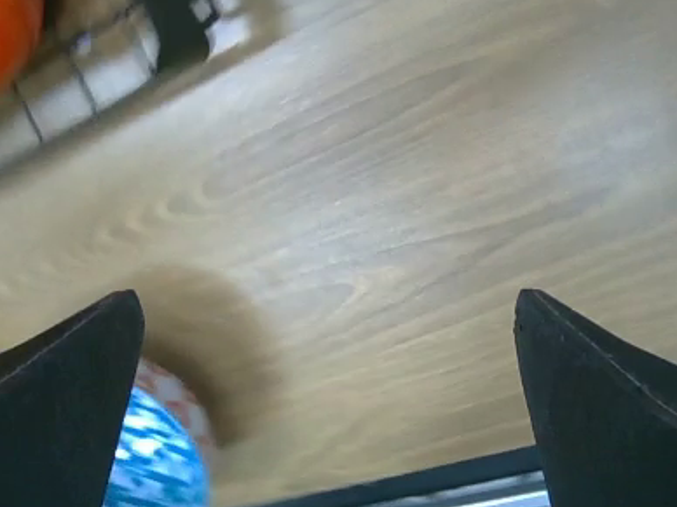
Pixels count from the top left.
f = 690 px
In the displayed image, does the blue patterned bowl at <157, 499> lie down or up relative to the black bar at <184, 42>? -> Down
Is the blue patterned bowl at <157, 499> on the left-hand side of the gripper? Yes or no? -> Yes
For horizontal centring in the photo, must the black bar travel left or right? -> Right
